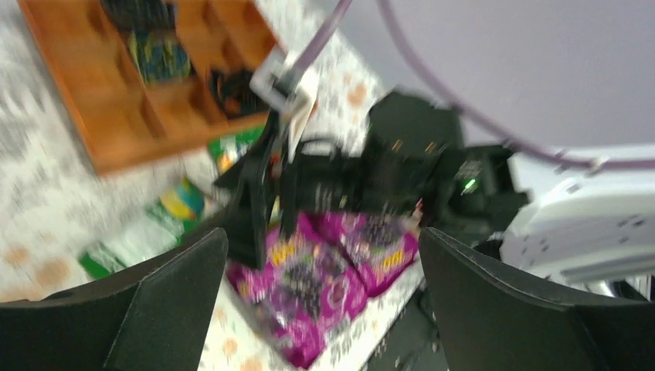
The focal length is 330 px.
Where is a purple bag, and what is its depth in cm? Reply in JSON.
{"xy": [306, 293], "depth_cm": 42.7}
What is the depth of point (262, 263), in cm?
28.1
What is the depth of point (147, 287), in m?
0.083
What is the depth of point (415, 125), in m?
0.225
